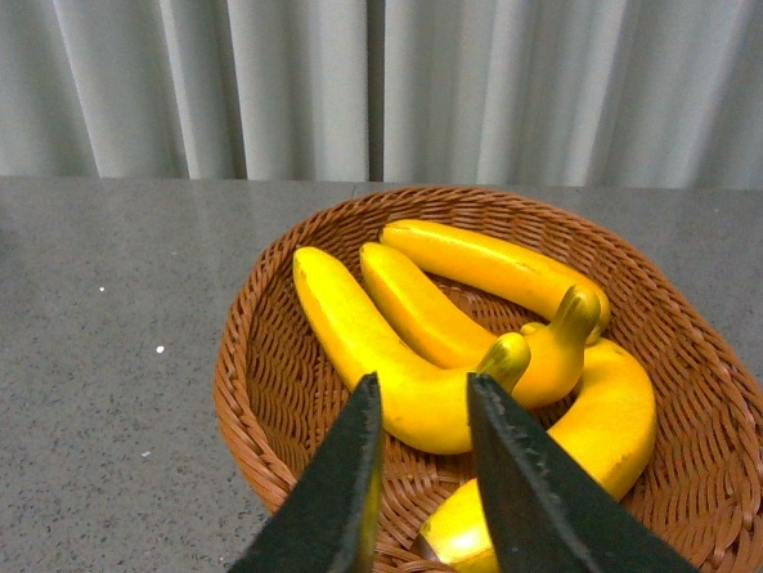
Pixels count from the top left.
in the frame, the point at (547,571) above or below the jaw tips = below
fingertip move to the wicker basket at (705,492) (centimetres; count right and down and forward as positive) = +13.1, +11.2, +5.8
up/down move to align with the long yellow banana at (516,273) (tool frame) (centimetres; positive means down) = +11.0
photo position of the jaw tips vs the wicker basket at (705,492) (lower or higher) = higher
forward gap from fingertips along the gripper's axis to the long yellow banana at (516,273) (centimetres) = 23.1
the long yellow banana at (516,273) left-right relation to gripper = right
